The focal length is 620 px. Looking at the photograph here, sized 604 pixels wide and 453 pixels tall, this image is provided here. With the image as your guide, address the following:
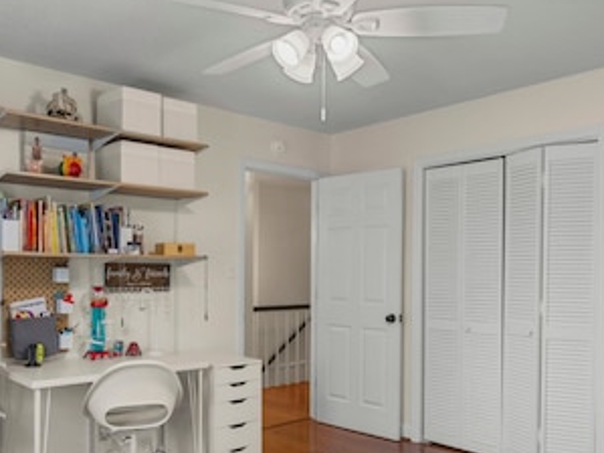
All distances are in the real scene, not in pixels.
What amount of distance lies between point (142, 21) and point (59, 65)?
0.88 meters

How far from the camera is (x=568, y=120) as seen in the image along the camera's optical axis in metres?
3.83

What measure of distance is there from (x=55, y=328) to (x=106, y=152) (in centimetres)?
106

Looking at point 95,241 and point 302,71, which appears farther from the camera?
point 95,241

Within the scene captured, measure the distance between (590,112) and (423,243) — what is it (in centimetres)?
139

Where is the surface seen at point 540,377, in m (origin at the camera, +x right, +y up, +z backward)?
(1.48, -0.94, -3.81)

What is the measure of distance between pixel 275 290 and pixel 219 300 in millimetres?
2804

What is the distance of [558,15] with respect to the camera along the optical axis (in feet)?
9.66

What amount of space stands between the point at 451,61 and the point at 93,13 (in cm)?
190

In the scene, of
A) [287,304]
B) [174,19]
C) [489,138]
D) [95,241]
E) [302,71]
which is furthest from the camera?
[287,304]

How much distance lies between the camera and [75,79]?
12.2ft

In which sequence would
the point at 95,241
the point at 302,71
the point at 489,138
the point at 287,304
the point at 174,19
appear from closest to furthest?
1. the point at 302,71
2. the point at 174,19
3. the point at 95,241
4. the point at 489,138
5. the point at 287,304

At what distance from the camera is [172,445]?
151 inches

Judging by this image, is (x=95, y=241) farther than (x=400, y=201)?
No

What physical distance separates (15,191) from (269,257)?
3.92 m

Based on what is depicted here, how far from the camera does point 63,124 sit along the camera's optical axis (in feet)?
11.2

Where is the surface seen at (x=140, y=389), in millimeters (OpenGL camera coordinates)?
(-826, -833, -3067)

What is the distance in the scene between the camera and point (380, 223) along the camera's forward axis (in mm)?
4709

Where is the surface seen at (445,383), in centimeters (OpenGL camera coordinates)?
(101, -112, -434)

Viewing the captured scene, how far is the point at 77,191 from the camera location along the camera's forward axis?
366 cm

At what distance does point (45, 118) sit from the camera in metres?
3.30

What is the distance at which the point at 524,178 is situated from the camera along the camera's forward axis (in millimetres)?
3990
